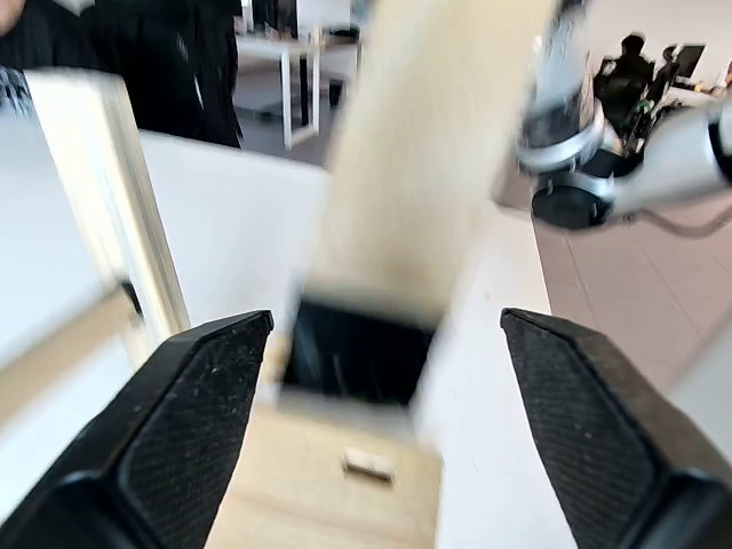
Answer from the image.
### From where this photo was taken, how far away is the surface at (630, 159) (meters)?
0.280

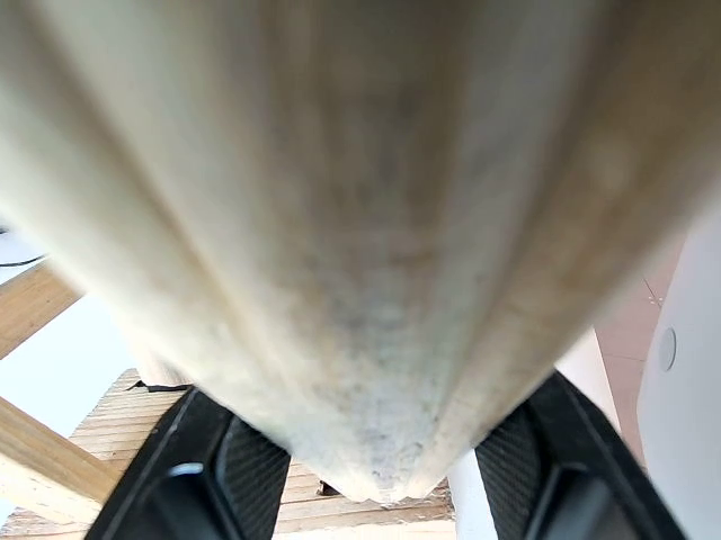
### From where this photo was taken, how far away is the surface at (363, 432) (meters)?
0.065

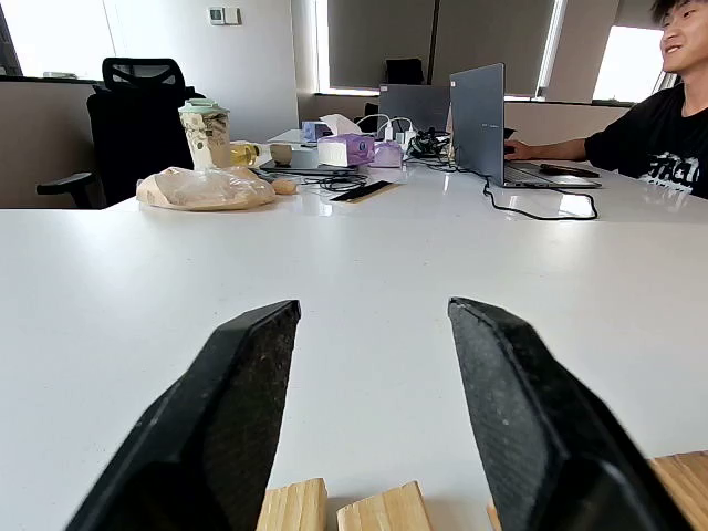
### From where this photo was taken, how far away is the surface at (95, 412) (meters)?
0.200

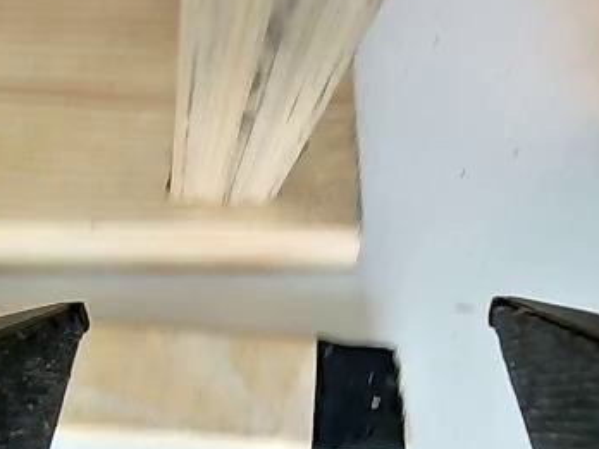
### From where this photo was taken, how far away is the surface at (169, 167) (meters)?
0.191

